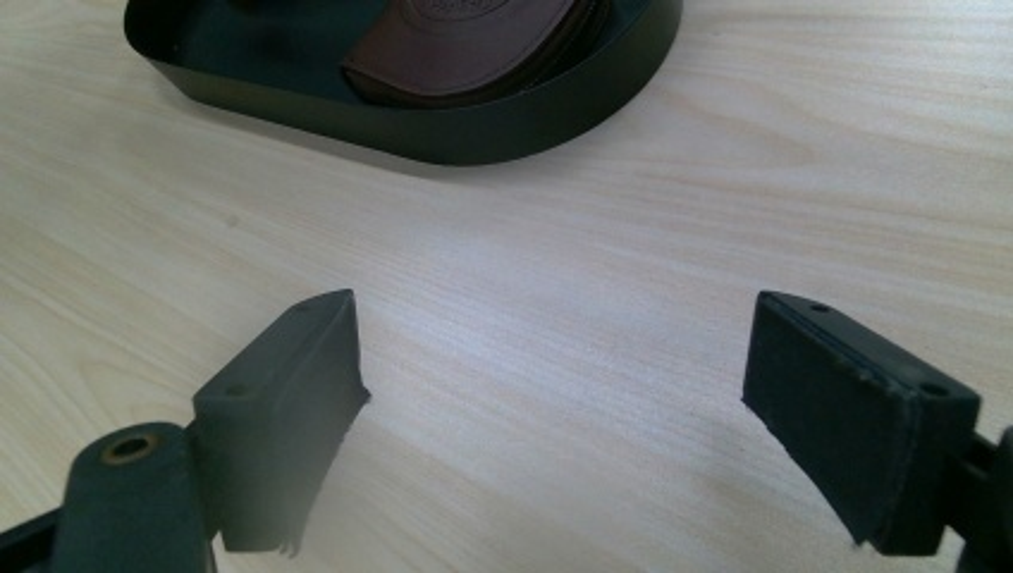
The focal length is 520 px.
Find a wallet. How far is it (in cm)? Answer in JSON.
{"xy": [479, 37], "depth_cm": 18.4}
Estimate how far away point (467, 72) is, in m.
0.179
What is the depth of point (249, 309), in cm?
19.9
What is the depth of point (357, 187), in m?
0.211
